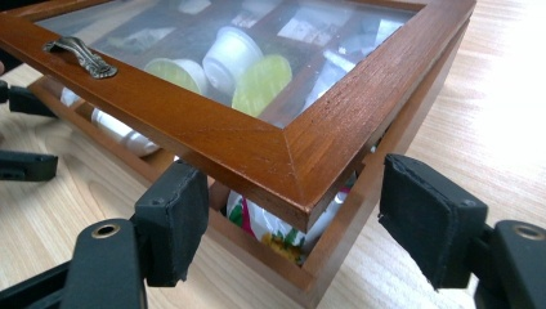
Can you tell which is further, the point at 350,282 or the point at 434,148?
the point at 434,148

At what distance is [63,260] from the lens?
179mm

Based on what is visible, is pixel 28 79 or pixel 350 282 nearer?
pixel 350 282

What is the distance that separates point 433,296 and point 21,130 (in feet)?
1.197

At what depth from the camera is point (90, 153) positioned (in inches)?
9.27

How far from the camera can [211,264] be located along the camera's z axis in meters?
0.161

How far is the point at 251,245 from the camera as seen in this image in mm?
94

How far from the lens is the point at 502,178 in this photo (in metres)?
0.164

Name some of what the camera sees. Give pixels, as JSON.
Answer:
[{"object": "metal handle", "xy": [80, 57]}, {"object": "printed packet", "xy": [268, 228]}]

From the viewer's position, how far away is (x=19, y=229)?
0.200 metres

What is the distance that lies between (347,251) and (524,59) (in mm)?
215

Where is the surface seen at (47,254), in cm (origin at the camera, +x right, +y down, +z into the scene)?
(-14.9, 6.6, 18.4)

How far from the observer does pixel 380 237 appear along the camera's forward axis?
0.510 ft

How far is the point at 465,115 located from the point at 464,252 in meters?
0.164

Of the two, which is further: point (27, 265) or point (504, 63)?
point (504, 63)

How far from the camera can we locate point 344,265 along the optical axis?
0.150 m

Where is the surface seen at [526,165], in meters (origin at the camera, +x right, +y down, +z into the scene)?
(0.152, 0.007, 0.167)

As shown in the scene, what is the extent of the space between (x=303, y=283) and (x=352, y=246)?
0.202 ft
